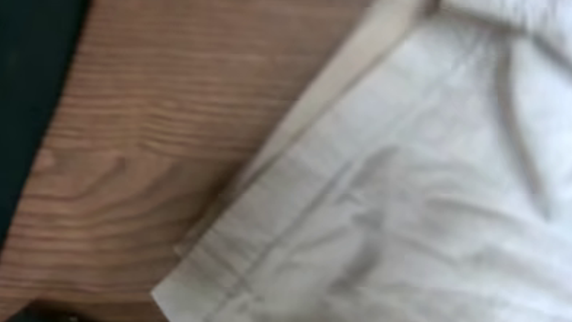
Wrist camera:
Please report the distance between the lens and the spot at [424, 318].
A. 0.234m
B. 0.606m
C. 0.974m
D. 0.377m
A
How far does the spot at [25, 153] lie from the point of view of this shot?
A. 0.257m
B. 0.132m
A
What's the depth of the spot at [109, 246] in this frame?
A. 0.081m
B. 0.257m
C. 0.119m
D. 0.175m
B
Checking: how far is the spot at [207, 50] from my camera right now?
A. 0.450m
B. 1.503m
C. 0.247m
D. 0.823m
C
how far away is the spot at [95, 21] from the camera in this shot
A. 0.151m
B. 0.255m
B
